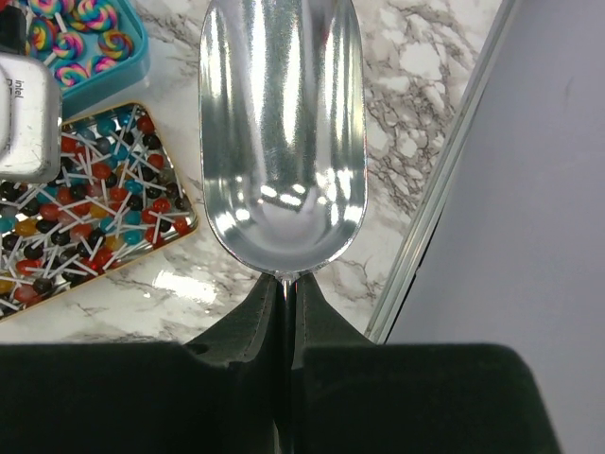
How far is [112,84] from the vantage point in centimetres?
30.7

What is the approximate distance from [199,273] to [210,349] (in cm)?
31.1

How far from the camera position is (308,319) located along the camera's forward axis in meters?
0.093

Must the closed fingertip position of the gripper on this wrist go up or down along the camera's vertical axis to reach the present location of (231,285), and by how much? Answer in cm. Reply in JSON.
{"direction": "down", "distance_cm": 3.8}

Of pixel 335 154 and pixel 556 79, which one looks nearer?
pixel 335 154

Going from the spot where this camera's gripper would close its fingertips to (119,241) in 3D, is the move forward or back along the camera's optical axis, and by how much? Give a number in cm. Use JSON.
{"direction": "forward", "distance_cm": 17.9}

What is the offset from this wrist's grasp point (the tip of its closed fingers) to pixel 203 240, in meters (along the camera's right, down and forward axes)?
(-0.094, -0.008, 0.217)

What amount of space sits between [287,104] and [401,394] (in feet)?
0.341

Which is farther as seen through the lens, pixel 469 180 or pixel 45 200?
pixel 469 180

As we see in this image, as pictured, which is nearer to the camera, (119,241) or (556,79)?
(119,241)

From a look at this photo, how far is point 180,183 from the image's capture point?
0.337 meters

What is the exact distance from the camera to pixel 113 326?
13.76 inches

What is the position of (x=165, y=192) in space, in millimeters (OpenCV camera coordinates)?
(-125, -33, 334)

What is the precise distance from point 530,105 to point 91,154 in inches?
18.19

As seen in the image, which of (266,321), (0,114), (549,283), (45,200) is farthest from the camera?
(549,283)

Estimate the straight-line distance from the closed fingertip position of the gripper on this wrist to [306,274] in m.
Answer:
0.015

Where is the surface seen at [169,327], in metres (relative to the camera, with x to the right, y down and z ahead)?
(-0.135, 0.098, 0.368)

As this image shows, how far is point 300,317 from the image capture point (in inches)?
3.73

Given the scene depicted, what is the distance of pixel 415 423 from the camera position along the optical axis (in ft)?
0.097

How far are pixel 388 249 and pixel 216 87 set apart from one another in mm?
352

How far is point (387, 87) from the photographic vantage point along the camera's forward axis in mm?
409

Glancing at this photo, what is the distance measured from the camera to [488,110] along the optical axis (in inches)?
18.59

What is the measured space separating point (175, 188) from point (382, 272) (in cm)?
25.3

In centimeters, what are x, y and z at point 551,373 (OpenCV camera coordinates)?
(20.6, 12.0, 30.7)

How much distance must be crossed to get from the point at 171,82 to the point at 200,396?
1.140 ft

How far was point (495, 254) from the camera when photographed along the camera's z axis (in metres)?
0.397

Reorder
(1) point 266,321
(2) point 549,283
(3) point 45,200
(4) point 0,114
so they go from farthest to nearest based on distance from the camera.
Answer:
(2) point 549,283, (3) point 45,200, (4) point 0,114, (1) point 266,321
